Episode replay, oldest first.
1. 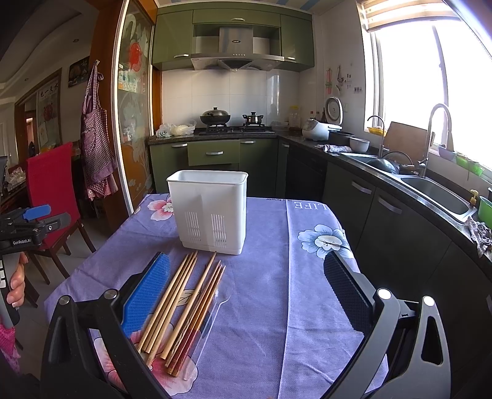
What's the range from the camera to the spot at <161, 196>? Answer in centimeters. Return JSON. {"value_cm": 63.0}
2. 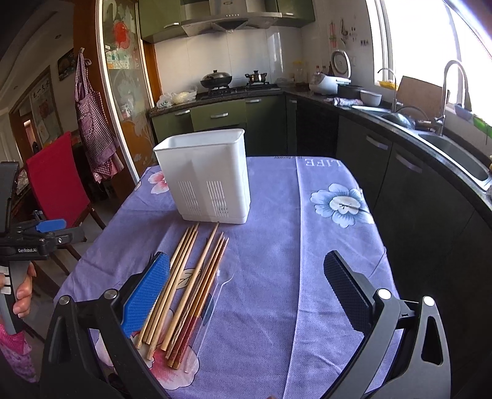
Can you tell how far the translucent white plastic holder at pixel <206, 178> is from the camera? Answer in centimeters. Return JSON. {"value_cm": 28.3}
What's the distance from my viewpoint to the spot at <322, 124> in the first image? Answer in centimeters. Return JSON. {"value_cm": 132.7}
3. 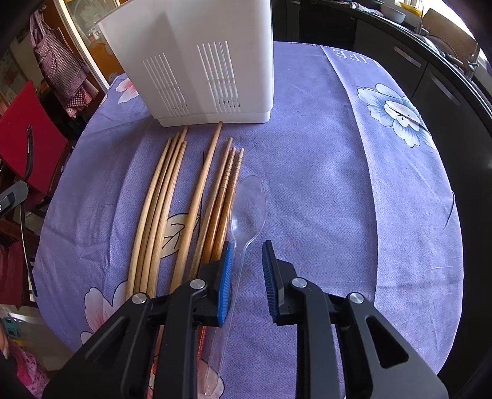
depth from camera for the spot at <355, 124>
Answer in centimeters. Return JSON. {"value_cm": 17.2}
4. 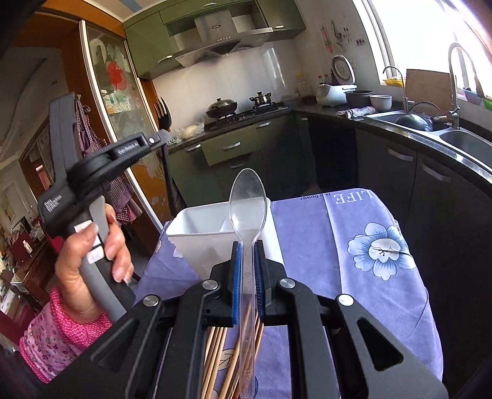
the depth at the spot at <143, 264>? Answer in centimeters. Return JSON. {"value_cm": 157.9}
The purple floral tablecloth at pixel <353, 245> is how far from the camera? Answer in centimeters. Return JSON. {"value_cm": 30.8}
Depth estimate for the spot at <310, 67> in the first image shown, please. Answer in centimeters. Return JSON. {"value_cm": 164.8}
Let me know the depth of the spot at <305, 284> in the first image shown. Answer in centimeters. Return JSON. {"value_cm": 30.0}
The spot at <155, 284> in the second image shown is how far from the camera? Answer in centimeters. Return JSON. {"value_cm": 9.0}
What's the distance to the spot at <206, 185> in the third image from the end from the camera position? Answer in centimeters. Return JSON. {"value_cm": 29.2}
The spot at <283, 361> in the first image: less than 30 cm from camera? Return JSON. {"value": true}
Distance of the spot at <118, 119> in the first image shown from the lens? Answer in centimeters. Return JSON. {"value_cm": 101.6}
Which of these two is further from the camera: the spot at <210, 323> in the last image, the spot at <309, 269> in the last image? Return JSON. {"value": "spot at <309, 269> in the last image"}
